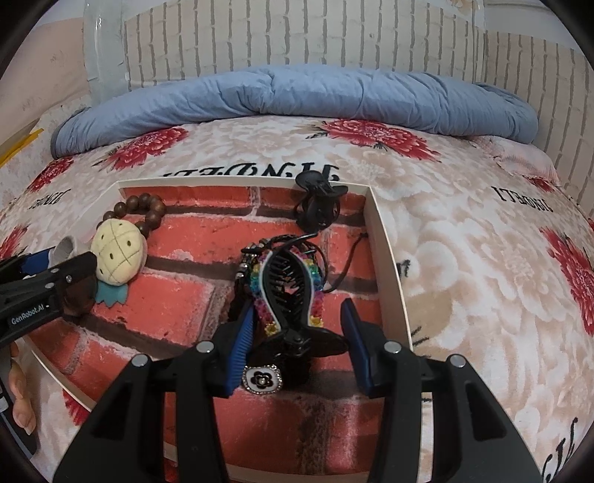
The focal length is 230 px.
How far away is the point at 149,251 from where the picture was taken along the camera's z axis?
0.188 metres

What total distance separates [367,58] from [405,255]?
3.293ft

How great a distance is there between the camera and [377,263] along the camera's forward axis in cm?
17.6

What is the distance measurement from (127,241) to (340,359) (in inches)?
7.10

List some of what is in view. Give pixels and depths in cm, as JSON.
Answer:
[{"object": "rainbow-beaded black hair clip", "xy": [287, 290], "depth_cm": 12.3}]

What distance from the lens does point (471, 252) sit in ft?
0.622

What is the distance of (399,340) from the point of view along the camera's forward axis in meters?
0.115

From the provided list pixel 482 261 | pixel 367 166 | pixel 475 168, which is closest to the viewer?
pixel 482 261

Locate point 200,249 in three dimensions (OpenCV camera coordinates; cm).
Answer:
(-8.8, 0.5, 19.3)

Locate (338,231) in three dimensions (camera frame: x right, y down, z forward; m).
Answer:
(0.038, -0.012, 0.216)

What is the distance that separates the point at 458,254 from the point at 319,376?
0.173 meters

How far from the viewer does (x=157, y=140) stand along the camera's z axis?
1.468 feet

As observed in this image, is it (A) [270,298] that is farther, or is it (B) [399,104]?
(B) [399,104]

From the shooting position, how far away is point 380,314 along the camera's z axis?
0.498 feet

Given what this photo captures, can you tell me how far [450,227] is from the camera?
0.706 ft

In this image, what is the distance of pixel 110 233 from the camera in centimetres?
14.2

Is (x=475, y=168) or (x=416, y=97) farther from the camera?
(x=416, y=97)

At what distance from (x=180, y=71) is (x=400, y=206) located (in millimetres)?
1117
